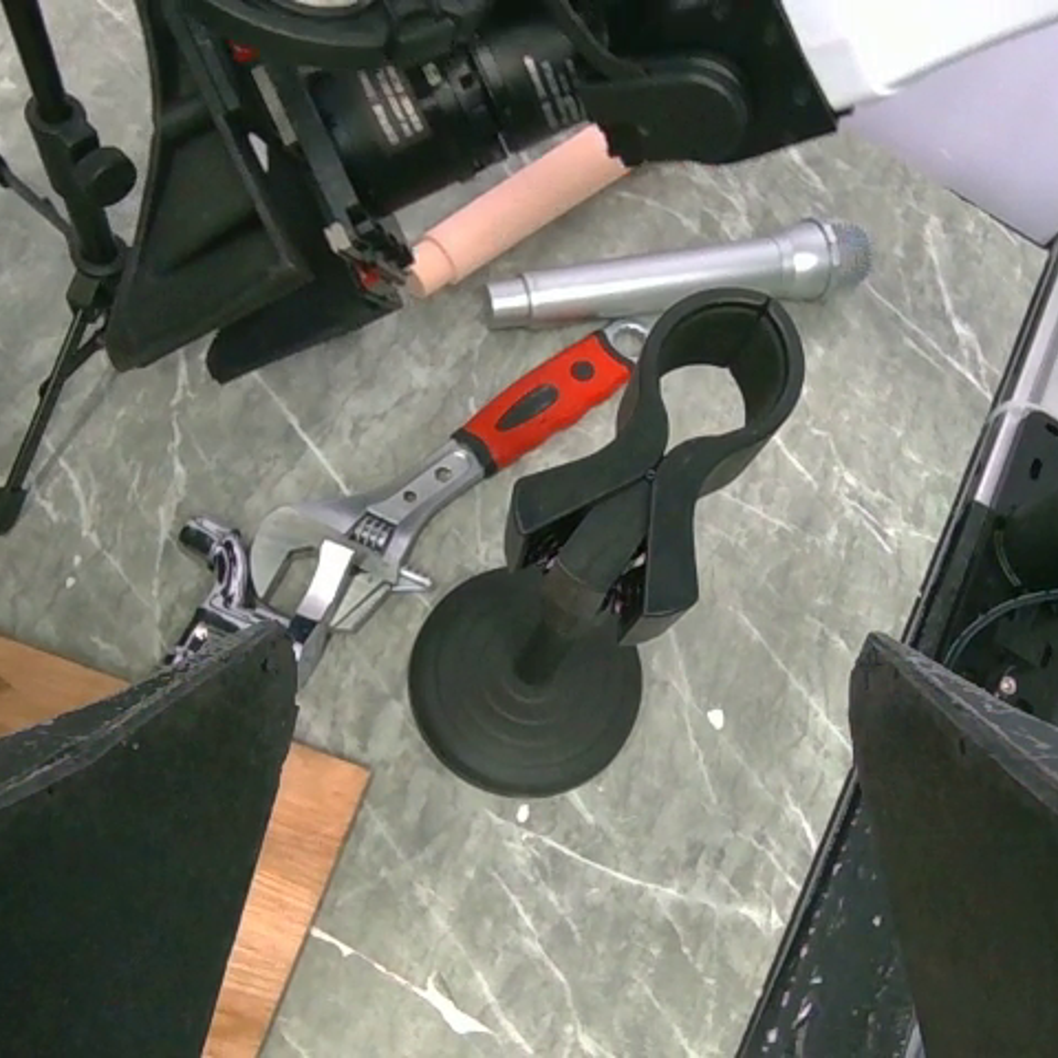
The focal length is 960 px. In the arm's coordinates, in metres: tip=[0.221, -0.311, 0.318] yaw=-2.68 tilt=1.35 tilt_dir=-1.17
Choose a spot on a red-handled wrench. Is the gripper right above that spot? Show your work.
Red-handled wrench: at (375, 519)
Spot straight below the gripper: (428, 873)
Error right in the image ≈ -0.041 m
Error up in the image ≈ 0.159 m
Image right, in the arm's axes = (cos(yaw), sin(yaw)) = (cos(-2.68), sin(-2.68)) = (-0.895, -0.445)
Image up, in the arm's axes = (-sin(yaw), cos(yaw)) = (0.445, -0.895)
Move = error right * image right + error up * image up = -0.041 * (-0.895, -0.445) + 0.159 * (0.445, -0.895) = (0.107, -0.124) m
Goal = tip + move = (0.221, -0.311) + (0.107, -0.124) = (0.328, -0.435) m
Distance to move = sqrt(0.107^2 + (-0.124)^2) = 0.164 m
Lined up (within 0.02 m)? 0.164 >= 0.02, so no
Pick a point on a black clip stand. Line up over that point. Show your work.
Black clip stand: at (525, 651)
Spot straight below the gripper: (428, 873)
Error right in the image ≈ 0.032 m
Error up in the image ≈ 0.092 m
Image right, in the arm's axes = (cos(yaw), sin(yaw)) = (cos(-2.68), sin(-2.68)) = (-0.895, -0.445)
Image up, in the arm's axes = (-sin(yaw), cos(yaw)) = (0.445, -0.895)
Move = error right * image right + error up * image up = 0.032 * (-0.895, -0.445) + 0.092 * (0.445, -0.895) = (0.012, -0.097) m
Goal = tip + move = (0.221, -0.311) + (0.012, -0.097) = (0.233, -0.408) m
Distance to move = sqrt(0.012^2 + (-0.097)^2) = 0.098 m
Already lined up (within 0.02 m)? 0.098 >= 0.02, so no
